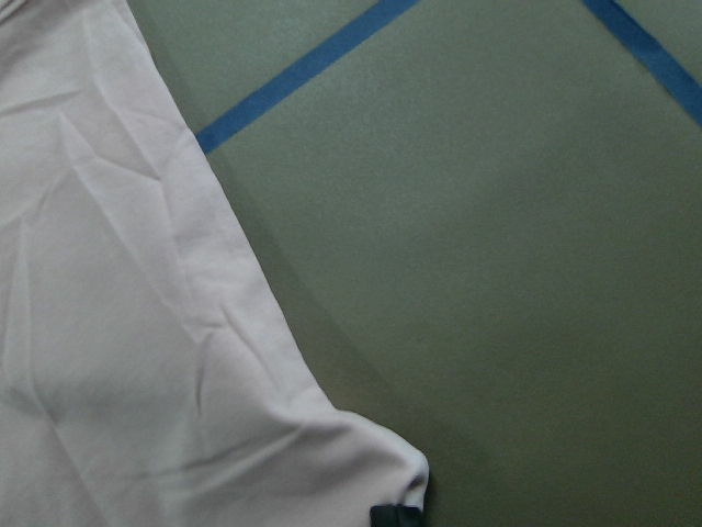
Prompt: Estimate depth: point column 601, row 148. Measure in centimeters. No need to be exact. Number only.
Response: 18

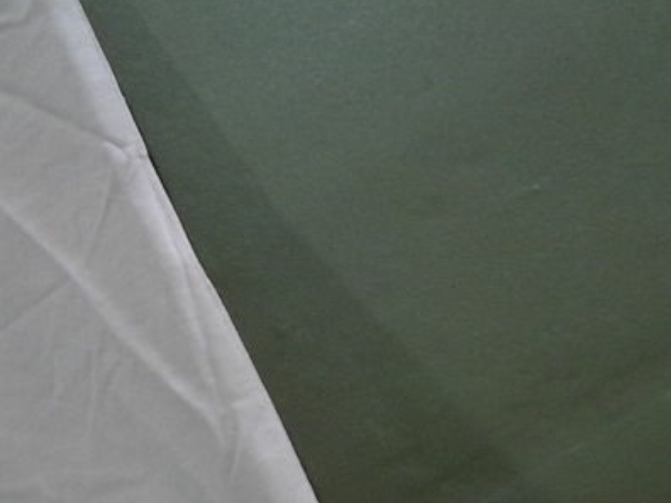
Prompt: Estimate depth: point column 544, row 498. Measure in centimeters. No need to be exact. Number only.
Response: 19

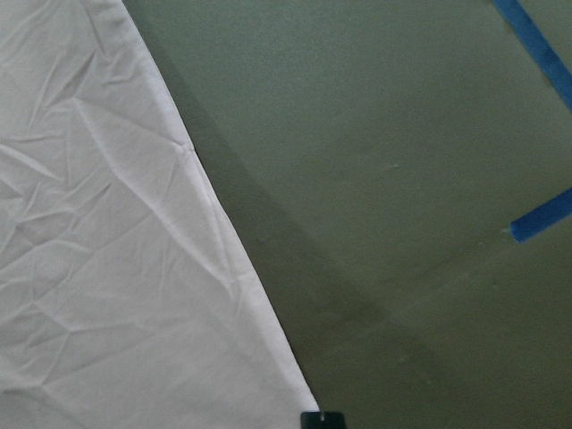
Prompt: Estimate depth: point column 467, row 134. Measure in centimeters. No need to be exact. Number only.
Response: 20

